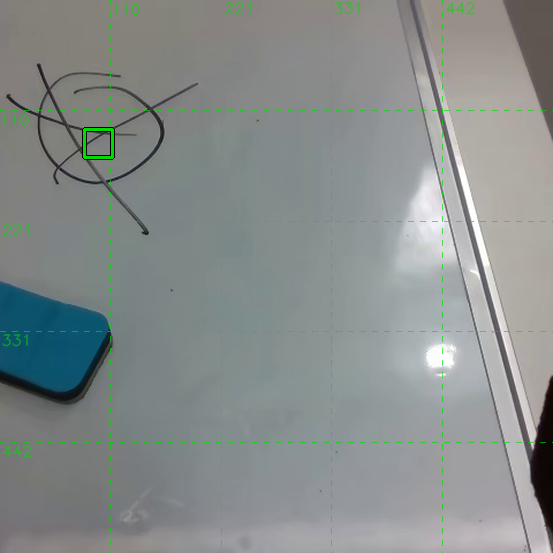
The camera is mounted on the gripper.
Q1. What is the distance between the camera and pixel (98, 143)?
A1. Approximately 0.48 m.

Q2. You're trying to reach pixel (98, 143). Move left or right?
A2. Left.

